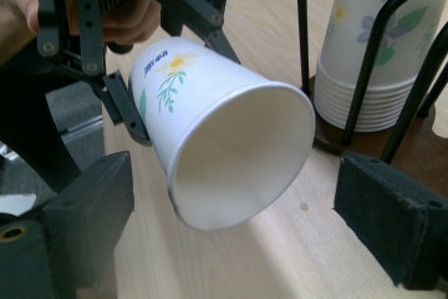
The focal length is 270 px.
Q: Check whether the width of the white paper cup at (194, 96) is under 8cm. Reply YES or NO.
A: YES
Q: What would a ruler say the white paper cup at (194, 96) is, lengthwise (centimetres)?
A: 8cm
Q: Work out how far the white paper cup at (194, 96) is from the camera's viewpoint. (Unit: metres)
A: 0.09m
